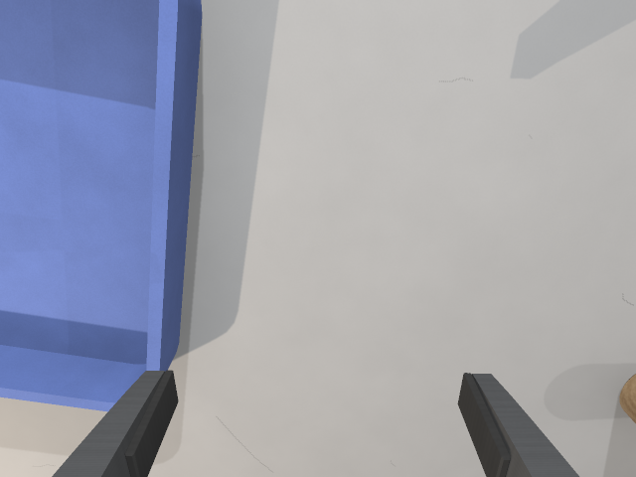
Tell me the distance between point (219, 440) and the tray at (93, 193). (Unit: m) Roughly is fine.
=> 0.19 m.
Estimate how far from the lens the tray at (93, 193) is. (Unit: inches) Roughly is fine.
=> 9 in.
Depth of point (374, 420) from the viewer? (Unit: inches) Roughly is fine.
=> 11 in.
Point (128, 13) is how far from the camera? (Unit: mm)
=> 185 mm.
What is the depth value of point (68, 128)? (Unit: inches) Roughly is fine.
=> 8 in.
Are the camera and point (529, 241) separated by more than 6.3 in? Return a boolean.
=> True
